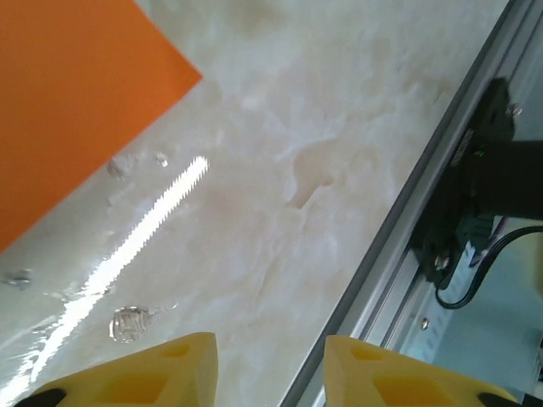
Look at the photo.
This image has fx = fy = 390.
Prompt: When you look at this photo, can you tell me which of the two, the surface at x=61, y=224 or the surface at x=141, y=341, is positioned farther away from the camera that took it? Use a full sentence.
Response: Of the two, the surface at x=61, y=224 and the surface at x=141, y=341, the farther is the surface at x=141, y=341.

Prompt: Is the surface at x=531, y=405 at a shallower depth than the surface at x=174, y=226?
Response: No.

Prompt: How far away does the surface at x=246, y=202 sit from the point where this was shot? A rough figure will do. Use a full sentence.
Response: In this image, the depth of the surface at x=246, y=202 is roughly 172mm.

